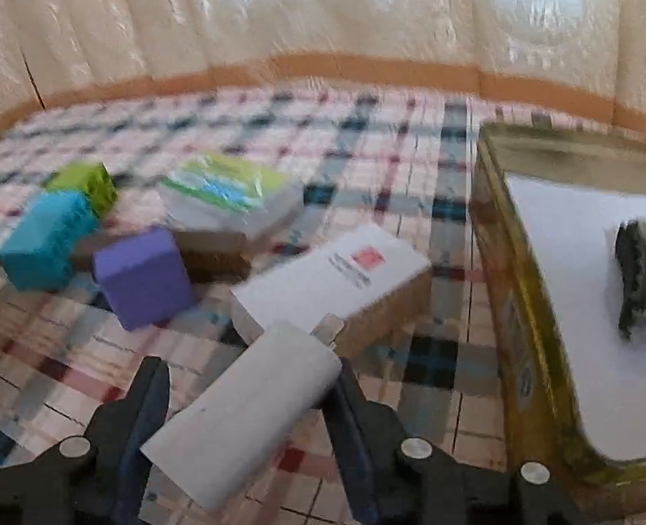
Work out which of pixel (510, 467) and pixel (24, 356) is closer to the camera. When pixel (510, 467) and pixel (24, 356) are compared by distance to the camera, the closer is pixel (510, 467).
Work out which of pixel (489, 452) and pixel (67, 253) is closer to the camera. When pixel (489, 452) and pixel (67, 253) are compared by distance to the camera, the closer is pixel (489, 452).
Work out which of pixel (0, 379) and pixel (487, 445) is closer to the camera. When pixel (0, 379) and pixel (487, 445) are compared by distance to the camera, the closer is pixel (487, 445).
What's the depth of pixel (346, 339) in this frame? By my estimate, pixel (346, 339) is 160 millimetres from the camera.
